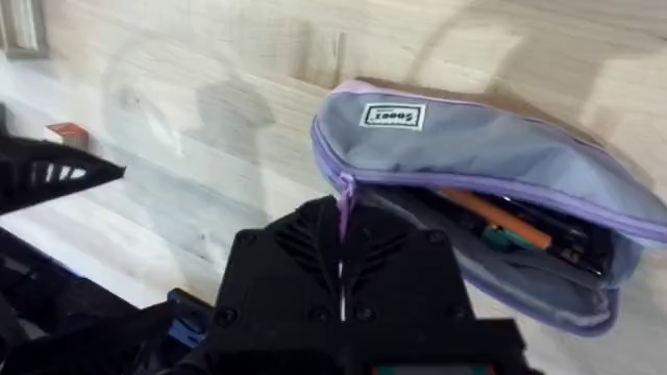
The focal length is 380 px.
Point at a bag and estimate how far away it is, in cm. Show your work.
Pixel: (401, 141)
Edges: (314, 122), (637, 262)
Apparent size = √((637 − 314)² + (262 − 122)²) = 352 px
Actual size ≈ 21.5 cm
Depth = focal length × actual size ÷ apparent size = 380 × 21.5 ÷ 352 = 23.2 cm
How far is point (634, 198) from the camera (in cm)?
20.2
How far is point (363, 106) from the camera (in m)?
0.248
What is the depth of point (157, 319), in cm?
25.3
